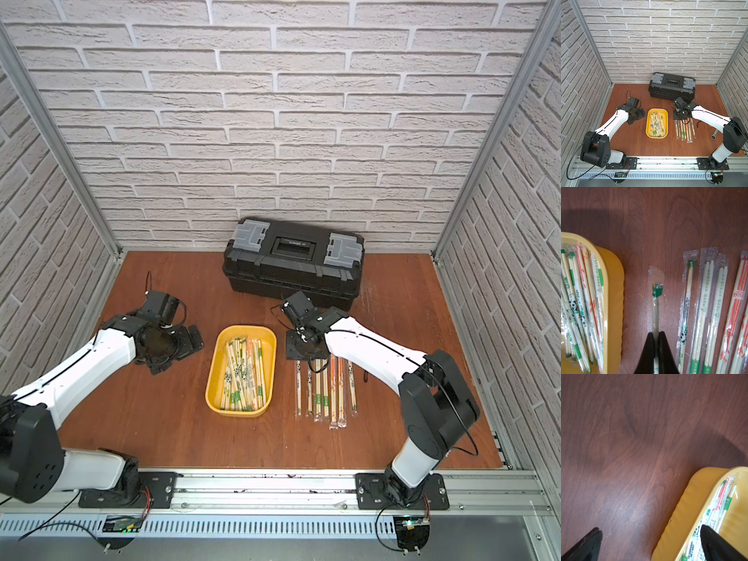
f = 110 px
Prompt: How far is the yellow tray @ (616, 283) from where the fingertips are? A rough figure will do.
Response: 3 inches

